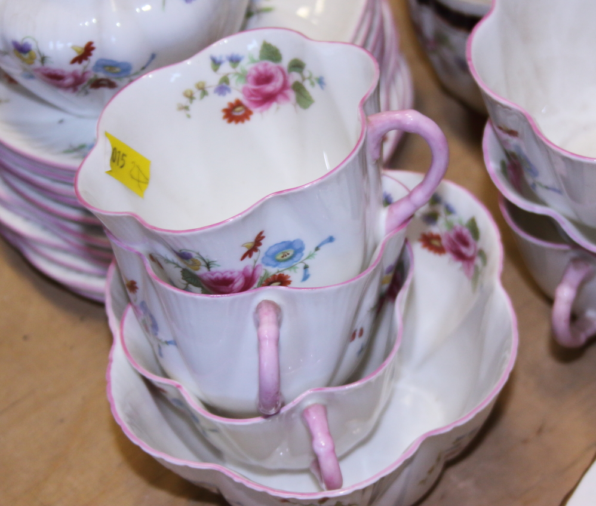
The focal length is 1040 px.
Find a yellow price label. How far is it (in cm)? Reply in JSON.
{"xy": [128, 166], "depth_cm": 30.1}
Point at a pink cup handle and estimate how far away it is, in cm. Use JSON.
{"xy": [432, 172], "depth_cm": 28.0}
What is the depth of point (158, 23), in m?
0.31
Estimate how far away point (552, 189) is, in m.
0.30
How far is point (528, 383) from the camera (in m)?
0.33
